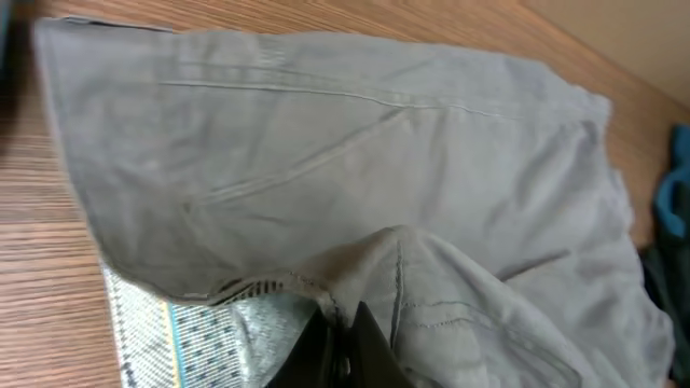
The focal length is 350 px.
<question>What is the distance between the camera and point (465,246)?</question>
<answer>9.9 inches, roughly.</answer>
<question>In the actual world, point (323,146) is how far from point (326,217)?</question>
<answer>approx 1.5 inches</answer>
<question>Which is the more distant of the grey cloth near (356,162) and point (112,317)?</question>
<answer>The grey cloth near (356,162) is deeper.</answer>
<question>Quick one: depth of point (497,126)?</question>
<answer>Maybe 11.0 inches.</answer>
<question>I want to know how far point (323,146) is from the camera.</question>
<answer>7.6 inches from the camera.</answer>
<question>how far away is the grey cloth near (356,162) from point (112,317)</question>
<answer>~5.4 inches</answer>
<question>What is the direct line distance between point (497,126) and point (482,189)?</question>
<answer>I'd say 2.2 inches.</answer>
<question>Along the viewing direction, how far away is point (482,189)?</question>
<answer>It's roughly 10.3 inches from the lens.</answer>
